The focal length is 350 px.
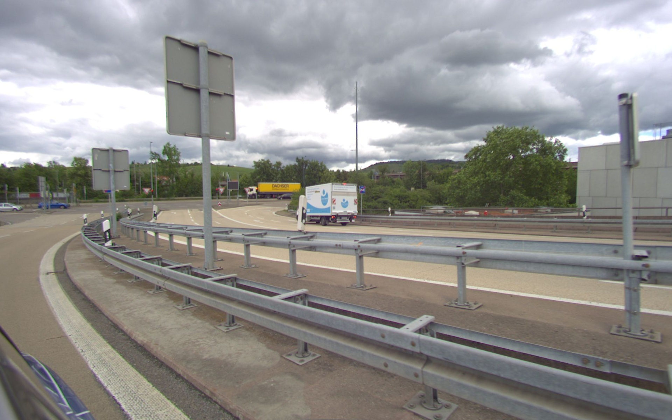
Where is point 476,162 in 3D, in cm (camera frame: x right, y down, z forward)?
(2355, -731, 5643)

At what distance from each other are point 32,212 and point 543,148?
79.7m

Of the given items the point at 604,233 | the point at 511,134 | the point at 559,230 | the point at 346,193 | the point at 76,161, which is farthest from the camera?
the point at 76,161

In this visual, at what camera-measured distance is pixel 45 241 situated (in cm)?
1779

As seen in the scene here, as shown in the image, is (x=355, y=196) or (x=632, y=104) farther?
(x=355, y=196)

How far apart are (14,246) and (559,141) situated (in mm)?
59953

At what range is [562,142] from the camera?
50.1 meters

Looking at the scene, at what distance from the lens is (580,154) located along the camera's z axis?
197ft

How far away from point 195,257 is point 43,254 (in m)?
8.92

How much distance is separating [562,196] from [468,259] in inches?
2148

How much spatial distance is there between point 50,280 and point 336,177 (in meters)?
61.1

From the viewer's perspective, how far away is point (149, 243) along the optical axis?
38.6ft

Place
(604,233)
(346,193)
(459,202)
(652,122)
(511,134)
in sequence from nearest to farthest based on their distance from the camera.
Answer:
(652,122)
(604,233)
(346,193)
(511,134)
(459,202)

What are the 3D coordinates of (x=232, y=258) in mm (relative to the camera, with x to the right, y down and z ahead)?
(-2171, 1057, 7720)

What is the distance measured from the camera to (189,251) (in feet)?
30.2

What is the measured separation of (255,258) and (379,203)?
208 ft

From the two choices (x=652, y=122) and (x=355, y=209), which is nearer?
(x=652, y=122)

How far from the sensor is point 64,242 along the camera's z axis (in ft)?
58.0

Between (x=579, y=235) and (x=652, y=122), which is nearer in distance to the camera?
(x=652, y=122)

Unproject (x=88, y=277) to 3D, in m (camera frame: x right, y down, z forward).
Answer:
(-5.45, 1.49, 7.84)

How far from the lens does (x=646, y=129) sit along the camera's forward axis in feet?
8.23

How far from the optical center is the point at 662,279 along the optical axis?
8.34 feet

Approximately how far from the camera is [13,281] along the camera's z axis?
7834 mm
